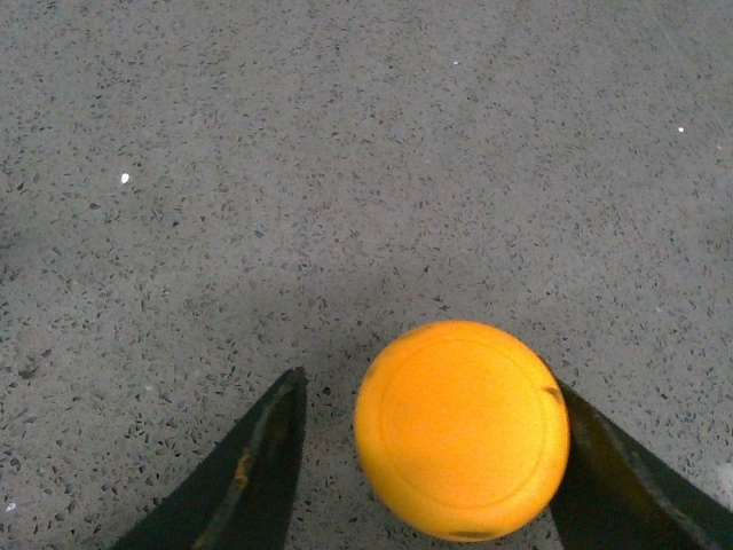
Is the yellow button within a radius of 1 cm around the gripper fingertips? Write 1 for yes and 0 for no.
0

